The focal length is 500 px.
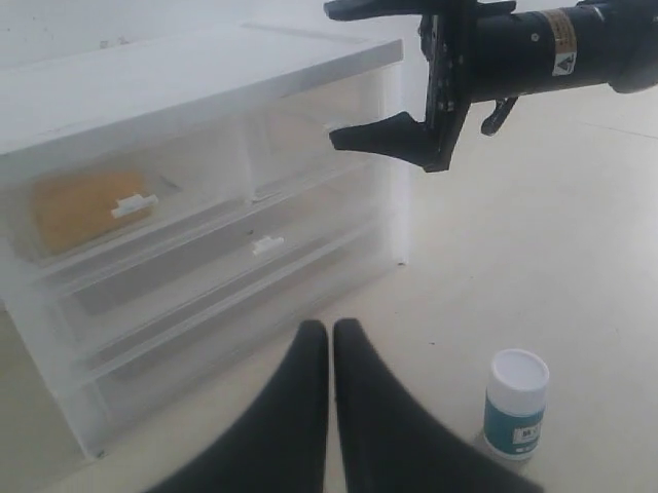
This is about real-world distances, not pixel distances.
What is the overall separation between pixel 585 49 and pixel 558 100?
681 mm

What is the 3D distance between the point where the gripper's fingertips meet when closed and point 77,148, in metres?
0.23

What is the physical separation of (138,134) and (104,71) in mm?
159

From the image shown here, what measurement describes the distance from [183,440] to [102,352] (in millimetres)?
88

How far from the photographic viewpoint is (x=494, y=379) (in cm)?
32.5

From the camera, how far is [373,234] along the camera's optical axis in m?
0.50

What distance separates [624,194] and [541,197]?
0.314ft

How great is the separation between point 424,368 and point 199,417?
0.594 feet

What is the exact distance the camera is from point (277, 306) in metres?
0.46

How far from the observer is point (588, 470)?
0.33m

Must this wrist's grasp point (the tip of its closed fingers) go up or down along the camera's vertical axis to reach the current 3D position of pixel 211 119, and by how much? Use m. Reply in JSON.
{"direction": "up", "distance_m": 0.100}

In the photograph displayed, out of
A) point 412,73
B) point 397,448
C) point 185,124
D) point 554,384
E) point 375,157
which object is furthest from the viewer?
point 412,73

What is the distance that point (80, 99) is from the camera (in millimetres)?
353

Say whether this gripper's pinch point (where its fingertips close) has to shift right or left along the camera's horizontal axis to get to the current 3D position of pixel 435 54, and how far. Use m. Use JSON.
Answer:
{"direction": "right", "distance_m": 0.066}

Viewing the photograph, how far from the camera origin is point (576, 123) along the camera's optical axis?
82.3 cm

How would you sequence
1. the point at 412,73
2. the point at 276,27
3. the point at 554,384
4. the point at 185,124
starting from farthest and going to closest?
the point at 412,73
the point at 276,27
the point at 554,384
the point at 185,124

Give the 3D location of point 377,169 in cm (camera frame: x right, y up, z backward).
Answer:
(4.7, 5.0, -46.9)

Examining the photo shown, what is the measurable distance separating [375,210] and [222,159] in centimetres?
17.3

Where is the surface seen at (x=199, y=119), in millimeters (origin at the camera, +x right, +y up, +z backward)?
(-81, 67, -325)

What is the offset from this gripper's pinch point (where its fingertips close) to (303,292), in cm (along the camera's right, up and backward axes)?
(-2.3, -3.2, -35.1)

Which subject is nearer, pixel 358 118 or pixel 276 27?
pixel 358 118

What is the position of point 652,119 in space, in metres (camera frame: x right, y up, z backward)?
(0.518, 0.166, -0.814)

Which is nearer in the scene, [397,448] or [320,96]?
[397,448]

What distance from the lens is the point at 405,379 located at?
406mm

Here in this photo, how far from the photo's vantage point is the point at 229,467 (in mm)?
63

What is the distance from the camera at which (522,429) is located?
32.6cm

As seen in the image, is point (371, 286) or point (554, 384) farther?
point (371, 286)
